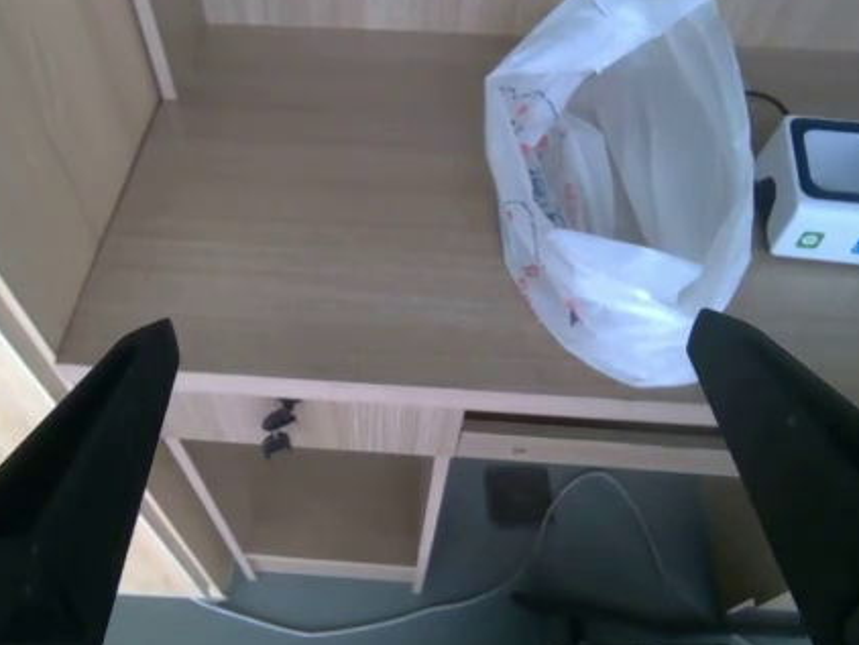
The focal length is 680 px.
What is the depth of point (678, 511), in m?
1.21
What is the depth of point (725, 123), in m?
0.52
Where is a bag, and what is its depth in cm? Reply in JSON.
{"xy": [619, 153], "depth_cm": 61.5}
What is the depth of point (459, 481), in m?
1.24
